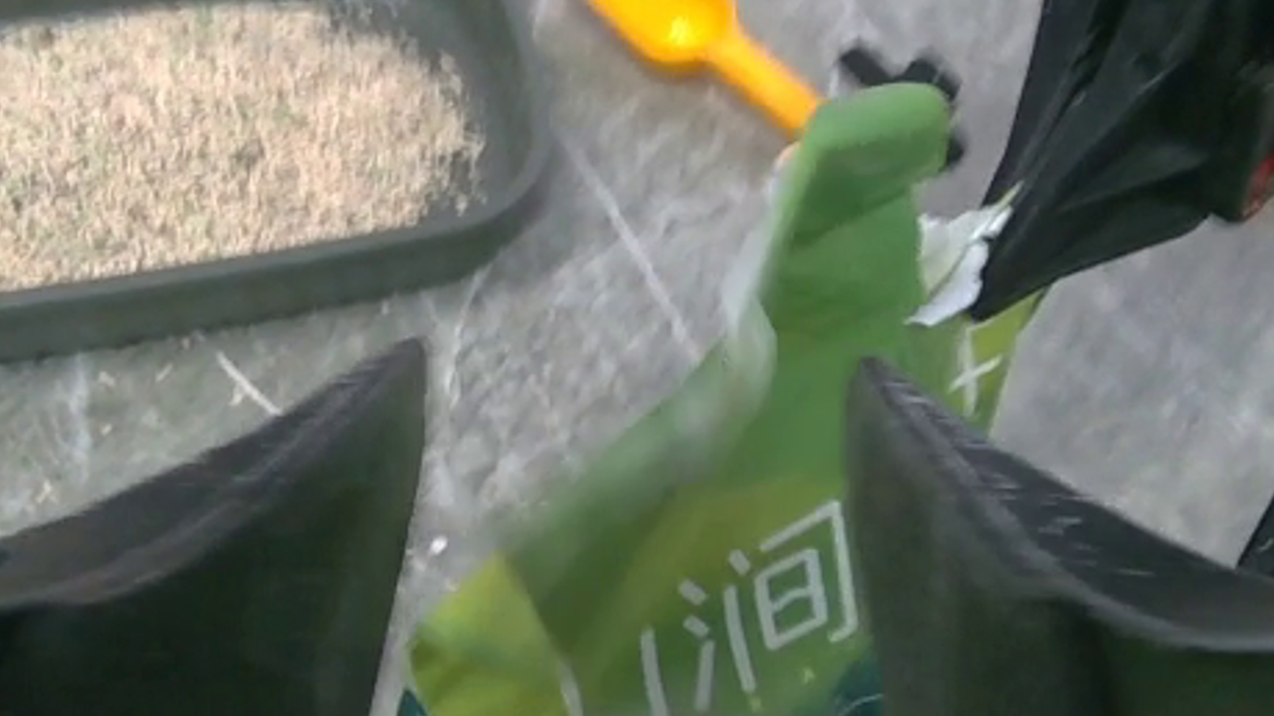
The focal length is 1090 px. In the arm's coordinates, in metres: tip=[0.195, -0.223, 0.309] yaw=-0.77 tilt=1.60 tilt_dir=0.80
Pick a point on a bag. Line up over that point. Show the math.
Bag: at (642, 695)
Going straight down, the gripper lands at: (592, 622)
Error right in the picture ≈ 0.012 m
Error up in the picture ≈ -0.005 m
Picture right, in the arm's axes = (cos(yaw), sin(yaw)) = (cos(-0.77), sin(-0.77)) = (0.718, -0.696)
Picture up, in the arm's axes = (-sin(yaw), cos(yaw)) = (0.696, 0.718)
Move = error right × picture right + error up × picture up = 0.012 × (0.718, -0.696) + (-0.005) × (0.696, 0.718) = (0.005, -0.012) m
Target = tip + move = (0.195, -0.223) + (0.005, -0.012) = (0.200, -0.235) m
Length of the move = √(0.005² + (-0.012)²) = 0.013 m
Lined up before moving (within 0.02 m)? 0.013 < 0.02, so yes
